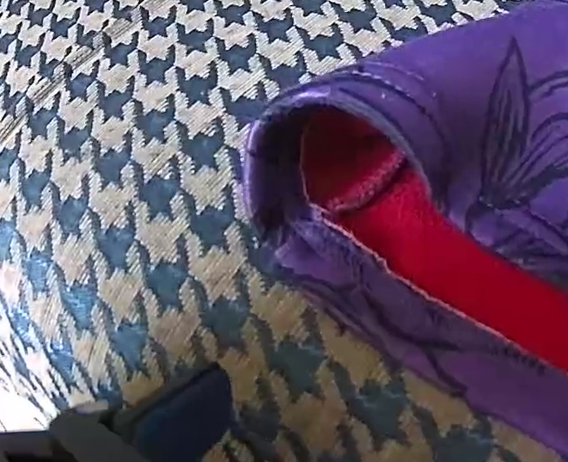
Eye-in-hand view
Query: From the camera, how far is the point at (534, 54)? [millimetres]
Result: 159 millimetres
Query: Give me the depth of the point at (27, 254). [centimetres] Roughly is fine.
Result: 21 centimetres
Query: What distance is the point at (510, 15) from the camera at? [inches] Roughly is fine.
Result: 6 inches
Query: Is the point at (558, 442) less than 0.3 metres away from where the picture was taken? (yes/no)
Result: yes
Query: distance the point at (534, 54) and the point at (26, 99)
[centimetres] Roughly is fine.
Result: 20 centimetres
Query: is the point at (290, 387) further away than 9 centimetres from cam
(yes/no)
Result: yes
